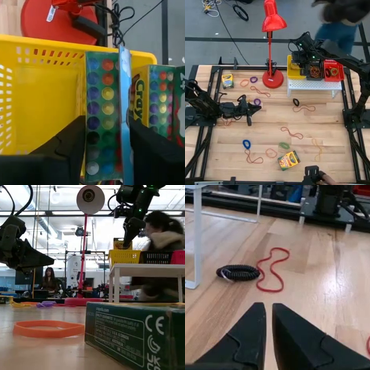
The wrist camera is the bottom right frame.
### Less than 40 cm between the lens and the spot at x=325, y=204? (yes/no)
No.

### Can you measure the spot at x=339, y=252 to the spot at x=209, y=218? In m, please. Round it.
0.29 m.

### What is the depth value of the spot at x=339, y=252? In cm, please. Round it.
49 cm.

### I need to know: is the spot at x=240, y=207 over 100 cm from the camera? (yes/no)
No.

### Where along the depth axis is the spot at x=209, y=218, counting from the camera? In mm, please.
566 mm.

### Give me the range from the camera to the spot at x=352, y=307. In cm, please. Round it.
33 cm.

